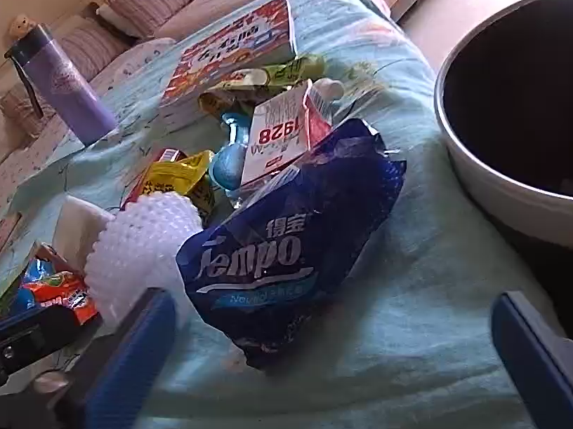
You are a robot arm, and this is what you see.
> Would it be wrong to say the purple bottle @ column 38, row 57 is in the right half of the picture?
Yes
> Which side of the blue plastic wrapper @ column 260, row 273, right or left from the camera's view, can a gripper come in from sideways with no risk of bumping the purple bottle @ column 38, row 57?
Right
